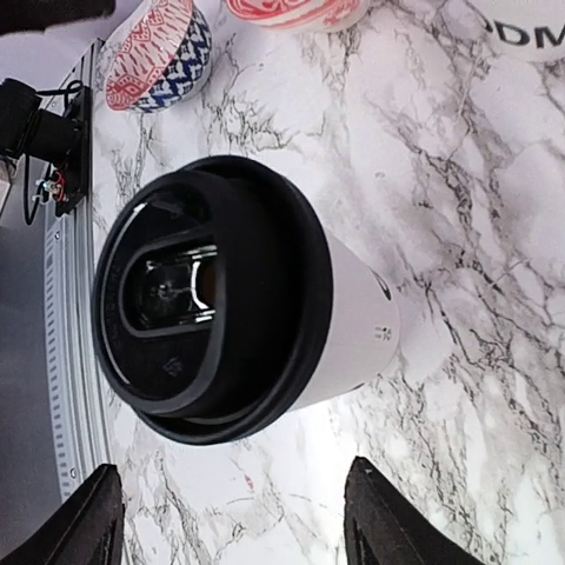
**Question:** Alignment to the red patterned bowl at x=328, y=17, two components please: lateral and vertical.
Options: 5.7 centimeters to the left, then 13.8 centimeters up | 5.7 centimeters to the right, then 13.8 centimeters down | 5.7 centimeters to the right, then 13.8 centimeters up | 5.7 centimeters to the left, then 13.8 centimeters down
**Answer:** 5.7 centimeters to the right, then 13.8 centimeters up

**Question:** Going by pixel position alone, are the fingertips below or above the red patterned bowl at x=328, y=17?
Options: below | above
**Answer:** below

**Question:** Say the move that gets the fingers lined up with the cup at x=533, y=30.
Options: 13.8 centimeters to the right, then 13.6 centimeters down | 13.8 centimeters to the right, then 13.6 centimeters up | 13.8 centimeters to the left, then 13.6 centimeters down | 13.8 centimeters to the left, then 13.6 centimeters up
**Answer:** 13.8 centimeters to the right, then 13.6 centimeters up

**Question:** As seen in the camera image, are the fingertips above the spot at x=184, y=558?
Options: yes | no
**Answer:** yes

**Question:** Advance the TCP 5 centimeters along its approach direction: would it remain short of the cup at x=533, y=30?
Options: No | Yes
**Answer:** Yes

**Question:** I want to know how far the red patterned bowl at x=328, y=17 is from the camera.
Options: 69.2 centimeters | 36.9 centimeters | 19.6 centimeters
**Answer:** 19.6 centimeters

